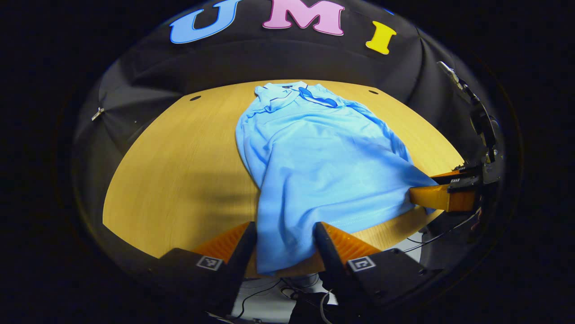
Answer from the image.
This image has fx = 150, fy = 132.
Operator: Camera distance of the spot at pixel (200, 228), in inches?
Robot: 5.1 inches.
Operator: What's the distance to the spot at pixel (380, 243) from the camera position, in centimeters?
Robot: 11.5 centimeters.
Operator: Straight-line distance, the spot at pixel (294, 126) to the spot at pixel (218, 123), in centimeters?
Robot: 17.2 centimeters.
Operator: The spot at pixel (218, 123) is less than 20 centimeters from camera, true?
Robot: No.
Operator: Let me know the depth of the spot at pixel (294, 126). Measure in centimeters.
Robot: 25.8 centimeters.
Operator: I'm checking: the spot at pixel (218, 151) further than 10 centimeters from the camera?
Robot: Yes.
